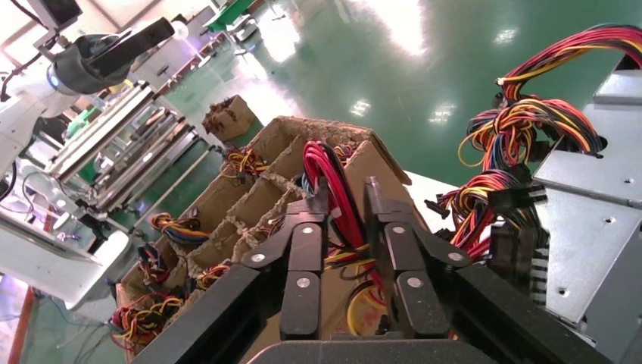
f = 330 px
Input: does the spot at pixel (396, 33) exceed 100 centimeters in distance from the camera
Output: Yes
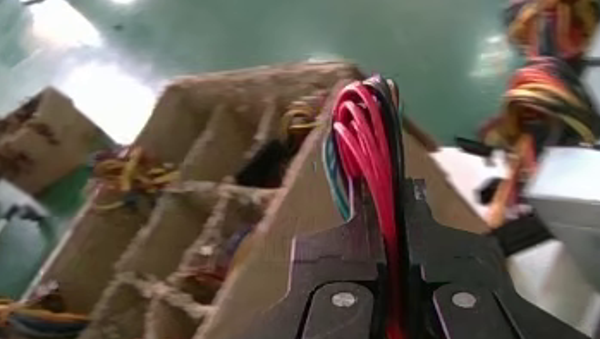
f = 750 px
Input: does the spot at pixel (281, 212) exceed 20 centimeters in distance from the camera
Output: Yes
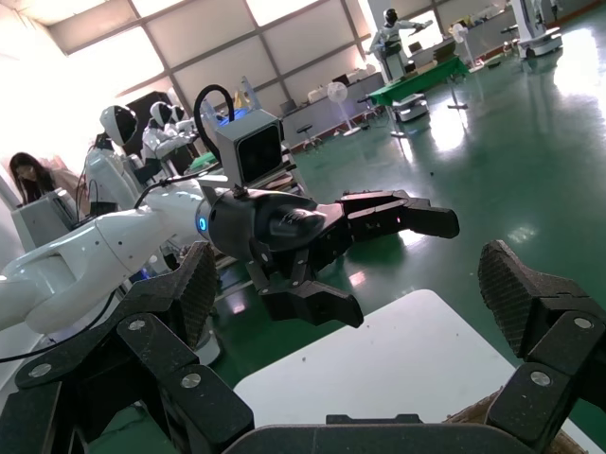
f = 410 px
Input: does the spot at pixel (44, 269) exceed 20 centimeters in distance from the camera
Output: Yes
